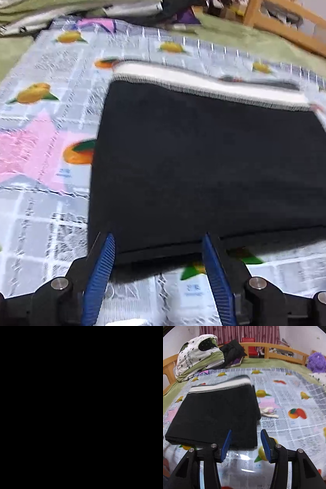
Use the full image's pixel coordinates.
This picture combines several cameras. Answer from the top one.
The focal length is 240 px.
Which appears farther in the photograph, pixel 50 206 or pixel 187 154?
pixel 187 154

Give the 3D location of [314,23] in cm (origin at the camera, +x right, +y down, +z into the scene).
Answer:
(83.6, -78.7, 94.9)

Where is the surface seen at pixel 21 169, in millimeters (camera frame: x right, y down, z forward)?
(-153, 5, 227)

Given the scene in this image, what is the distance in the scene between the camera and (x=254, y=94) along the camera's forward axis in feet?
1.081

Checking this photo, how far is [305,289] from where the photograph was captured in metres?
0.190

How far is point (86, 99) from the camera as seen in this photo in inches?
13.32

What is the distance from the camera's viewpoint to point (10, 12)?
1.564ft

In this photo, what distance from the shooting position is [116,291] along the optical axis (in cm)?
16.5

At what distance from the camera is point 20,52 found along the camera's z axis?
0.451 metres

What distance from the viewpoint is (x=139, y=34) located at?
0.551 metres

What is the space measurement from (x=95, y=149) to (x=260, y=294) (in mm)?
206

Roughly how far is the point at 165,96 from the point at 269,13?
214.3 cm

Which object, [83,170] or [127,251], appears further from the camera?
[83,170]

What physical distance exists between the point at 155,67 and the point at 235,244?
0.253 m

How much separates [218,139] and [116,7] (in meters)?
0.524

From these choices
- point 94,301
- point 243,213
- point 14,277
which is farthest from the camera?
point 243,213

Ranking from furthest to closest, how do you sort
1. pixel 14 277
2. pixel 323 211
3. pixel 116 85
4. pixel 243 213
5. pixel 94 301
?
pixel 116 85, pixel 323 211, pixel 243 213, pixel 14 277, pixel 94 301

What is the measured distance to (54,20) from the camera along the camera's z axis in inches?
20.37

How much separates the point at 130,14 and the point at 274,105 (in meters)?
0.484

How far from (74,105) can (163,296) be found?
0.909 ft

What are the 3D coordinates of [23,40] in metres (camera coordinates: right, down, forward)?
(-0.375, -0.341, 0.504)

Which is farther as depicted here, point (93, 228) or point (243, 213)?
point (243, 213)

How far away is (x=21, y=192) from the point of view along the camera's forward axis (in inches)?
8.13
